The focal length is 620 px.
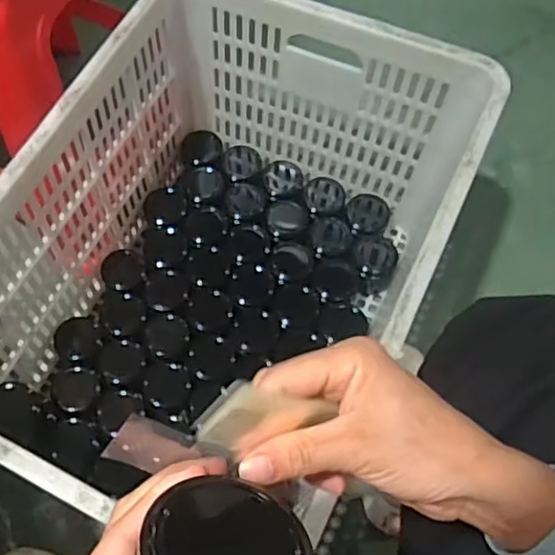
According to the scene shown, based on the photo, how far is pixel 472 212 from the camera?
100.8cm

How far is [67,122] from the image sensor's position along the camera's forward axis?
656 millimetres

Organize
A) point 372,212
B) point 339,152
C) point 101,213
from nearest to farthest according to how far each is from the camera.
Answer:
point 101,213 < point 339,152 < point 372,212

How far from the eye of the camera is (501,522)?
28.4 centimetres

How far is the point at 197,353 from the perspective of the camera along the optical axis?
841 millimetres

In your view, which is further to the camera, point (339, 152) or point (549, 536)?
point (339, 152)

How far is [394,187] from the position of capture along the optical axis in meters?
0.918

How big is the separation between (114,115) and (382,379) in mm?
583

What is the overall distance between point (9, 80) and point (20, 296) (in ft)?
0.816

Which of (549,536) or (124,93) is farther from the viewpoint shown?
(124,93)

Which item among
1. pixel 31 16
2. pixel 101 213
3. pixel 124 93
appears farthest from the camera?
pixel 101 213

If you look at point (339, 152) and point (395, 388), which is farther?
point (339, 152)

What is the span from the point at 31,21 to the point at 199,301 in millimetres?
423

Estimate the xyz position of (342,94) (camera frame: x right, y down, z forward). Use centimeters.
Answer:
(8.0, -23.5, 81.6)

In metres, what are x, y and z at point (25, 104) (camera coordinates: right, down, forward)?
(-0.284, -0.195, 0.676)

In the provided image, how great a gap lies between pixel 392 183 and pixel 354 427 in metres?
0.683

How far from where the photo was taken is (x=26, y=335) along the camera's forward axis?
77.4 cm

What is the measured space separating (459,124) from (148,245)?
0.465 m

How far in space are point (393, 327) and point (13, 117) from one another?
0.478 meters

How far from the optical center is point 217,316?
0.876 m

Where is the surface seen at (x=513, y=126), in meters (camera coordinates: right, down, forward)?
(0.385, -0.250, 1.090)

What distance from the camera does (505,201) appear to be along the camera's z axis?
1.037m

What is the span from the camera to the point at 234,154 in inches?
41.40
